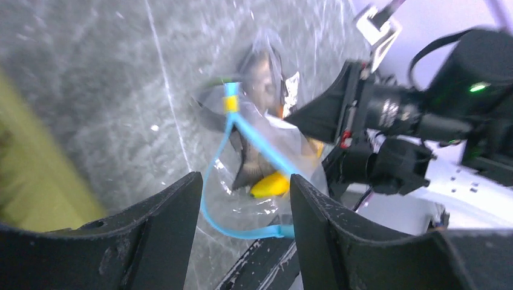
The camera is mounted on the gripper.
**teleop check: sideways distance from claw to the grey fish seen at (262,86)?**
Just about 1.4 centimeters to the right.

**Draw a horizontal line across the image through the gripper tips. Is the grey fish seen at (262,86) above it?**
Yes.

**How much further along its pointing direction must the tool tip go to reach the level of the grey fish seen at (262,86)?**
Close to 21.0 centimeters.

